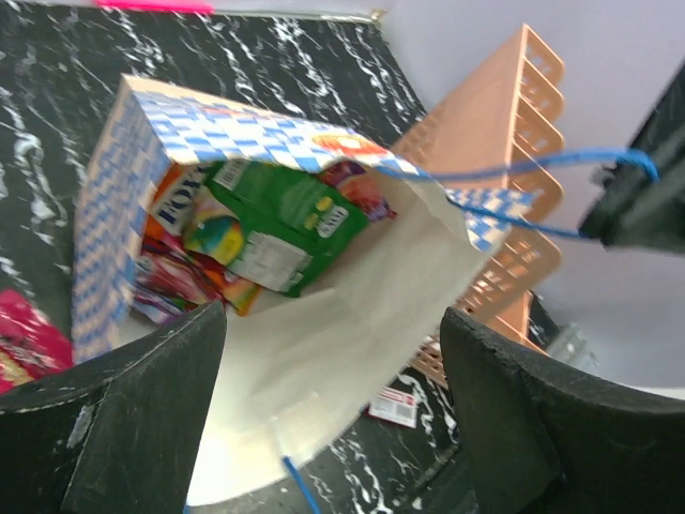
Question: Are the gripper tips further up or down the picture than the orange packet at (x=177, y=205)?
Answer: In the picture, the gripper tips appear further down.

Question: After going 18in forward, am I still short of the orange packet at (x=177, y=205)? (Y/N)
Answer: N

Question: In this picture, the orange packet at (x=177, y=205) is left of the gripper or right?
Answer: Easy: left.

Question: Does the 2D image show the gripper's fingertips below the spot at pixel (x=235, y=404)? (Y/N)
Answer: N.

